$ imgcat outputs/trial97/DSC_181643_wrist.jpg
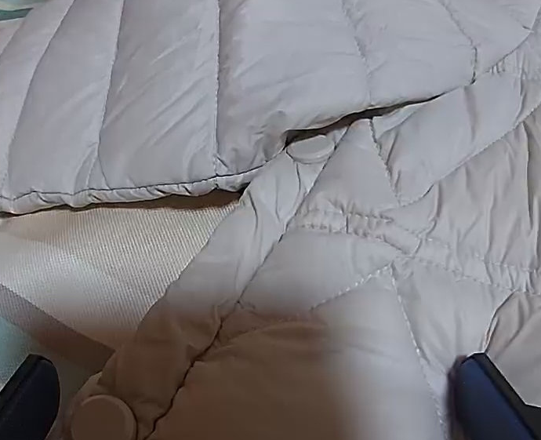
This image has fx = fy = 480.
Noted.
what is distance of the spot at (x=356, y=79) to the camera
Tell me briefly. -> Looks like 14.3 centimeters.
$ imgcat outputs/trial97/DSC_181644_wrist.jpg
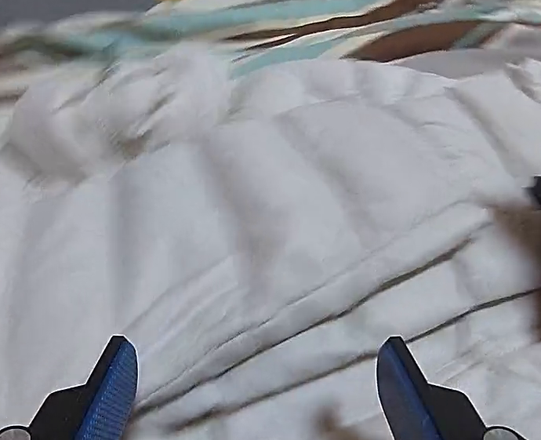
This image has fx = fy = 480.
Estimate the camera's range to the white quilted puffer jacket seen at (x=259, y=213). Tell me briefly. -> Close to 19.6 centimeters.
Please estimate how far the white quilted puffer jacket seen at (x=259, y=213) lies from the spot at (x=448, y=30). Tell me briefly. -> Roughly 32.8 centimeters in a straight line.
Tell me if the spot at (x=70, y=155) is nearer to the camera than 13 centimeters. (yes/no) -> No
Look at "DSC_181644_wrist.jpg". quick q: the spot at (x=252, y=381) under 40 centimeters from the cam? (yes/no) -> Yes
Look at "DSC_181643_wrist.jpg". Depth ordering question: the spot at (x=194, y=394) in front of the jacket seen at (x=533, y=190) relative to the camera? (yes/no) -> Yes
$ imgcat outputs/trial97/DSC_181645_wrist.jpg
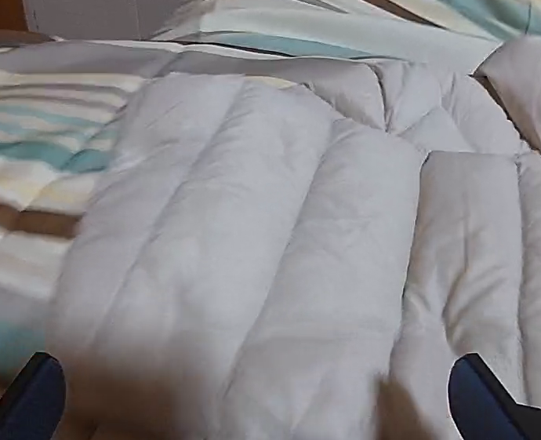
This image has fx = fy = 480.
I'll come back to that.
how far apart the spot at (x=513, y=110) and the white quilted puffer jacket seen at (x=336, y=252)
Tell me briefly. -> Somewhere around 16.8 centimeters.
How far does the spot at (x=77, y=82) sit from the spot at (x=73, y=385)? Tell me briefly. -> Best guess: 25.1 centimeters.
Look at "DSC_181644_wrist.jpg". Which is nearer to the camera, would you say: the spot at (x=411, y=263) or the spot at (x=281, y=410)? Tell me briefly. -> The nearer one is the spot at (x=281, y=410).
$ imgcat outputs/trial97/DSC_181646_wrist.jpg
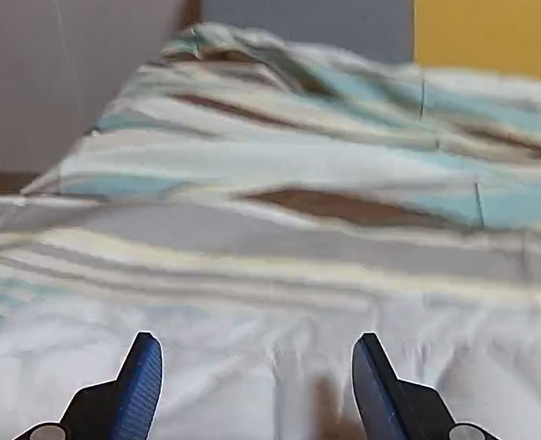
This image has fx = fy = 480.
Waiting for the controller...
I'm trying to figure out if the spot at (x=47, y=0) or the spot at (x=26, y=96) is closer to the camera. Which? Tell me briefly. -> The nearer one is the spot at (x=47, y=0).
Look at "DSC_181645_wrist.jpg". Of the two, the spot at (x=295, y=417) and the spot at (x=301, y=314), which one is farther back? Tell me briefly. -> My answer is the spot at (x=301, y=314).
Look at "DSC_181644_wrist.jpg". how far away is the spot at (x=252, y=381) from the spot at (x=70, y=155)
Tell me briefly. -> roughly 18.8 centimeters
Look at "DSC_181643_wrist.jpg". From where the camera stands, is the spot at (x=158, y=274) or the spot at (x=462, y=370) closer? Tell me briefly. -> The spot at (x=462, y=370) is nearer.
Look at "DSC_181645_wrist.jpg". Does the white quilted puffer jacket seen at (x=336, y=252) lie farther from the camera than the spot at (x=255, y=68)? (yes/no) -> No
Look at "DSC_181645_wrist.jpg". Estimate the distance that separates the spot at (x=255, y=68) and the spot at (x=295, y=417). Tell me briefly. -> I'd say 25.5 centimeters.
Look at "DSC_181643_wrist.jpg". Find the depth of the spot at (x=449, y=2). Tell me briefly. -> I'd estimate 17.5 centimeters.
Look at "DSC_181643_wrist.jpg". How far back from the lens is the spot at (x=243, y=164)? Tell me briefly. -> Looks like 14.0 centimeters.
